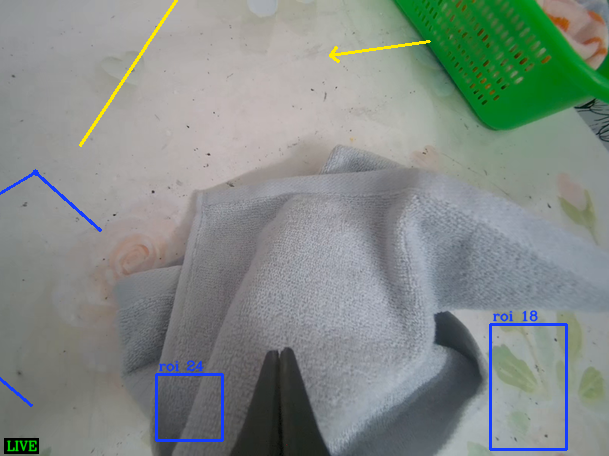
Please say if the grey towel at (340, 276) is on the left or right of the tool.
Right
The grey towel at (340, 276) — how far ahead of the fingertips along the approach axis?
About 1.7 inches
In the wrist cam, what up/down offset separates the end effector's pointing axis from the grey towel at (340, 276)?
Up 0.2 inches
